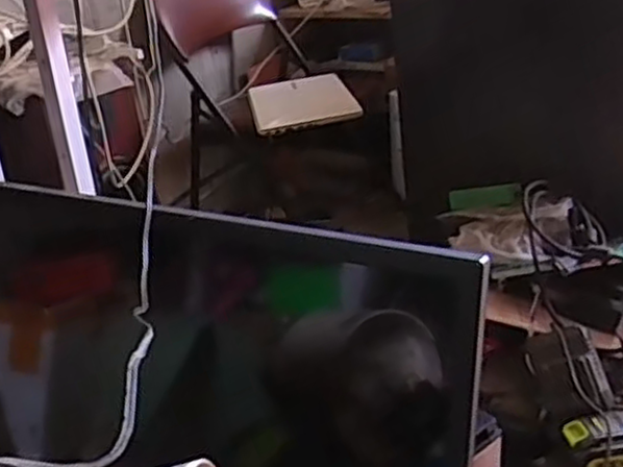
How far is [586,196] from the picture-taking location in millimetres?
1271

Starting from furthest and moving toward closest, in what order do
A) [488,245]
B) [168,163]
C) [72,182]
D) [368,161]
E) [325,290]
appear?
1. [368,161]
2. [168,163]
3. [325,290]
4. [488,245]
5. [72,182]

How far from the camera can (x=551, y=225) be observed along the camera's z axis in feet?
3.930

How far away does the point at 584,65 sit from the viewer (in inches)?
48.68

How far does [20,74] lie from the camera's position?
117.4cm

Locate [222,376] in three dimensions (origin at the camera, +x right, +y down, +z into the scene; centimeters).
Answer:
(-15.3, 24.6, 127.8)

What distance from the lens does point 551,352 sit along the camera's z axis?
3.561 ft

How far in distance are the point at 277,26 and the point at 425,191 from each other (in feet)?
3.095

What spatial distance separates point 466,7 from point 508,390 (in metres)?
0.634

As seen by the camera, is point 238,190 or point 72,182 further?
point 238,190

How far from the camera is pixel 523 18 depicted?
4.010 ft

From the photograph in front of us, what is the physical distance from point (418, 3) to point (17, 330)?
2.769ft

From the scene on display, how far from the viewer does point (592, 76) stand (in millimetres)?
1234

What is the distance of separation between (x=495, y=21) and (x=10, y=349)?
0.922 meters

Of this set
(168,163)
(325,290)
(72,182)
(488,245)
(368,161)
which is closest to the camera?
(72,182)

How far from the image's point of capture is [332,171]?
2.097 m

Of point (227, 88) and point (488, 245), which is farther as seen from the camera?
point (227, 88)

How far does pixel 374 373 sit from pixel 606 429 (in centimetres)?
45.2

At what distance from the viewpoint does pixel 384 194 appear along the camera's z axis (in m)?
2.039

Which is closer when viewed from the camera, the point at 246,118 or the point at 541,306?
the point at 541,306

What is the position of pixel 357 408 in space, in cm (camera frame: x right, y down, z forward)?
(4.5, 16.8, 72.1)

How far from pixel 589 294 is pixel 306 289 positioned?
2.103 feet

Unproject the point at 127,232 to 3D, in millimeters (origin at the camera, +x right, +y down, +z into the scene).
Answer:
(-295, -1, 1186)
